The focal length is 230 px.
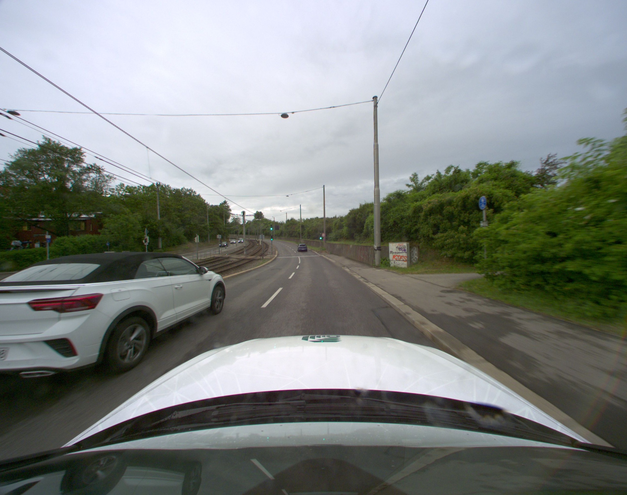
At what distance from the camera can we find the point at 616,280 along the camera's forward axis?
155 inches

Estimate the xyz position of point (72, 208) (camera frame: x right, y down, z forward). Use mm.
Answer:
(-34568, -5231, 33058)

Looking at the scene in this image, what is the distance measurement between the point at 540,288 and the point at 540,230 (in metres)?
1.68

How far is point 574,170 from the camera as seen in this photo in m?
5.24

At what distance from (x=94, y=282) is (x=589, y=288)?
24.3 feet

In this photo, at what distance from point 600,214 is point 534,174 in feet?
40.3

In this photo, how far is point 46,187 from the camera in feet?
104

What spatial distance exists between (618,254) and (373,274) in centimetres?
791

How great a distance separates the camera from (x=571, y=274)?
4460mm

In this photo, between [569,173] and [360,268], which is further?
[360,268]

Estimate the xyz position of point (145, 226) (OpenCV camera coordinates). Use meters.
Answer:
(-27.32, -3.10, 37.14)

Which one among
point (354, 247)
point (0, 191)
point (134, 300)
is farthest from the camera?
point (0, 191)

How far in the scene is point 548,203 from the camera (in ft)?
18.2

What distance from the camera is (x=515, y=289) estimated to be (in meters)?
6.03

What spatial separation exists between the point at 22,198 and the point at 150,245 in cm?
1536

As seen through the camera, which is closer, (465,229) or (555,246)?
(555,246)

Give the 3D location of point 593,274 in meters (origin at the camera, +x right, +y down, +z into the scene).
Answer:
(4.64, 0.47, 3.96)

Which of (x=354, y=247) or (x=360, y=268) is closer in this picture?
(x=360, y=268)

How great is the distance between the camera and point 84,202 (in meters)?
34.1

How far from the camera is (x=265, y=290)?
28.2 feet

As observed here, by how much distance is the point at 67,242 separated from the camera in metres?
29.5

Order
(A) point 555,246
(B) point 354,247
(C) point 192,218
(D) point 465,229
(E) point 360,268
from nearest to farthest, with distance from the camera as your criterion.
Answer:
(A) point 555,246, (D) point 465,229, (E) point 360,268, (B) point 354,247, (C) point 192,218

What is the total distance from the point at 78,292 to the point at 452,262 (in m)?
14.4
